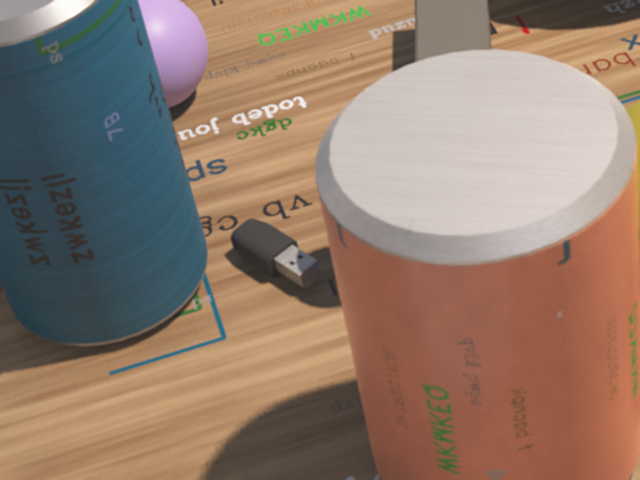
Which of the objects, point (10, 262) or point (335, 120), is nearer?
point (335, 120)

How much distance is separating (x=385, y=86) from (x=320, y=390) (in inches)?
4.53

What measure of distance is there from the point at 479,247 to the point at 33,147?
14.7 centimetres

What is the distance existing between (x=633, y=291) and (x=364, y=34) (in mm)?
237

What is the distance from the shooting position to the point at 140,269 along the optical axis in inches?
18.10

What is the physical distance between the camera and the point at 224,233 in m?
0.508

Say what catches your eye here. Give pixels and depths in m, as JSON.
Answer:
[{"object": "plug", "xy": [274, 252], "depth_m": 0.482}]

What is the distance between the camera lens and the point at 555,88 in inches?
14.20

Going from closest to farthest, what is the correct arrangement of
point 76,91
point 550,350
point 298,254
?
point 550,350
point 76,91
point 298,254

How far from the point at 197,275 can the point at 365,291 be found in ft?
0.457

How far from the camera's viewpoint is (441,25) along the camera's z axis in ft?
1.725

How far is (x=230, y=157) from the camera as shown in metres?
0.537

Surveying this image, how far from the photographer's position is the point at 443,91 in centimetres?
36.6

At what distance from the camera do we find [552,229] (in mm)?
329

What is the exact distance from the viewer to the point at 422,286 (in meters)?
0.338

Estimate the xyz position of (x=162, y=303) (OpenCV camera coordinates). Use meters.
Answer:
(-0.048, 0.020, 0.472)

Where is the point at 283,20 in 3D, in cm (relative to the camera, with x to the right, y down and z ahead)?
(-1.4, -8.5, 59.3)

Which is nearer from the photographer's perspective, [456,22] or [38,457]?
[38,457]
